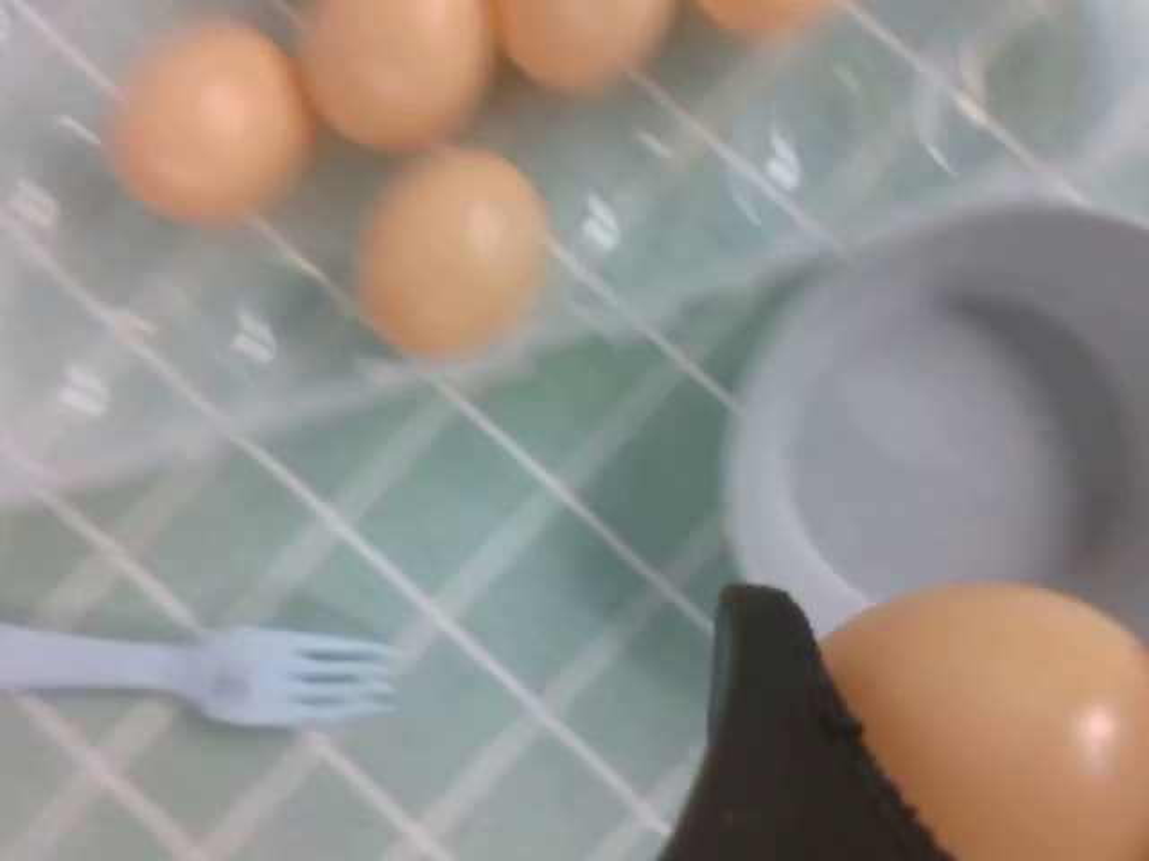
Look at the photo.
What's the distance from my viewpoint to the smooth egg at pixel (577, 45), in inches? 10.0in
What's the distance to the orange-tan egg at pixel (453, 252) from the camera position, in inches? 9.8in
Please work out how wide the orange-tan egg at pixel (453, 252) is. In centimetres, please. 4.4cm
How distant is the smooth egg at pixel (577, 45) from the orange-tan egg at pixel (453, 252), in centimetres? 5.7cm
